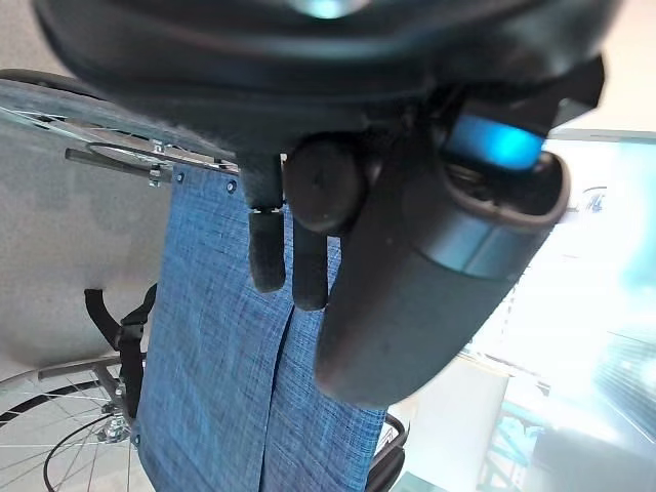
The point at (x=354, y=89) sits 4.8 centimeters from the camera.
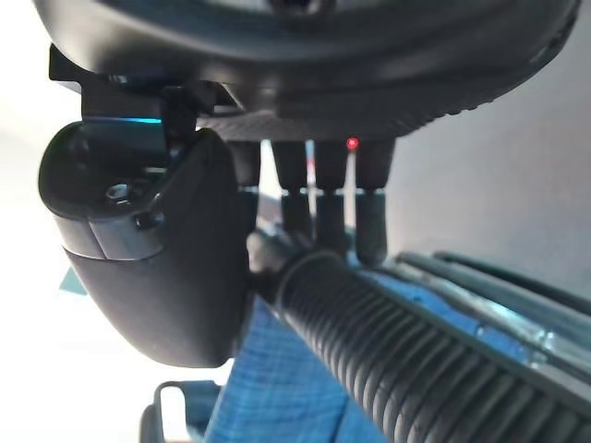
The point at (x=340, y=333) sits 6.0 centimeters from the camera.
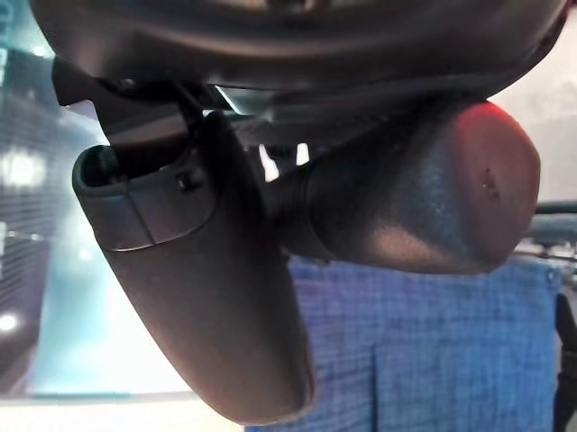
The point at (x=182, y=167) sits 5.4 centimeters from the camera.
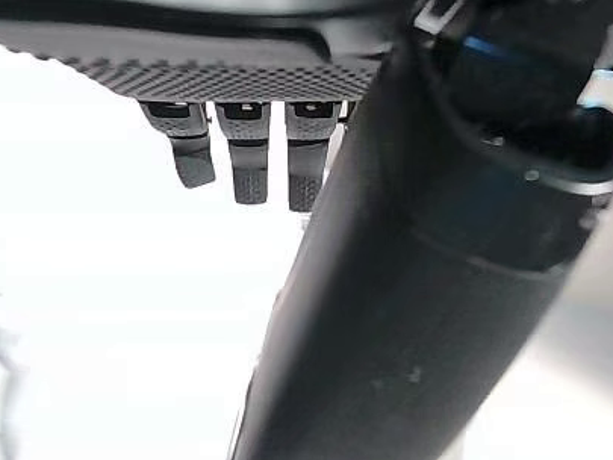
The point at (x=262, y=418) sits 7.2 centimeters from the camera.
